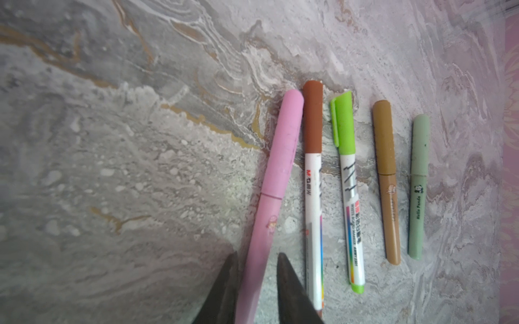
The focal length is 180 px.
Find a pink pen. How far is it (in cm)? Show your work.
Pixel: (280, 162)
Edges: (258, 205), (279, 210)
Size in the image = sqrt((279 - 258)^2 + (210 - 205)^2) = 22 px
Real size ≈ 1.2 cm
Depth = focal length * real size / size in the image = 180 * 1.2 / 22 = 9.8 cm
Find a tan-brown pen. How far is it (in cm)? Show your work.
Pixel: (382, 122)
Edges: (380, 100), (394, 264)
Size in the image = sqrt((394 - 380)^2 + (264 - 100)^2) = 165 px
Real size ≈ 13.7 cm
Depth = focal length * real size / size in the image = 180 * 13.7 / 165 = 14.9 cm
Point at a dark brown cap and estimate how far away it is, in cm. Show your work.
Pixel: (312, 89)
Edges: (312, 80), (312, 152)
Size in the image = 152 - 80 = 72 px
Real size ≈ 4.2 cm
Depth = focal length * real size / size in the image = 180 * 4.2 / 72 = 10.5 cm
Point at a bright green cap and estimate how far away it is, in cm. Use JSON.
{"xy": [341, 105], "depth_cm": 12.7}
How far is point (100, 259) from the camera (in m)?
0.072
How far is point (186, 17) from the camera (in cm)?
8.7
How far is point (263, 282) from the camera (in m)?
0.108
